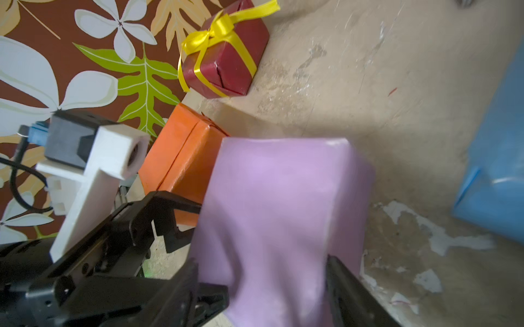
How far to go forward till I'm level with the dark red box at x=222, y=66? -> The dark red box at x=222, y=66: 26.0 centimeters.
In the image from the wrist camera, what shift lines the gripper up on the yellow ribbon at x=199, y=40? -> 11.6 centimeters to the left and 12.5 centimeters up should do it.
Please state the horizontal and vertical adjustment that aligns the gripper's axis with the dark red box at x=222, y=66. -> 6.3 centimeters to the left and 8.6 centimeters up.
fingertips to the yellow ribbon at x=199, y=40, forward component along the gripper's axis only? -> I'd say 33.0 centimeters.
